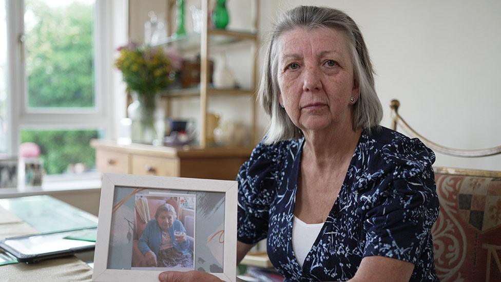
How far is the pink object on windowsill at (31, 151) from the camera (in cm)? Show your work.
Edge pixels: (19, 150), (40, 150)
True span ≈ 15.8 cm
Span in the image = 40 - 19 = 21 px
Focal length ≈ 480 px
Distance = focal length * true span / span in the image = 480 * 15.8 / 21 = 361.1 cm
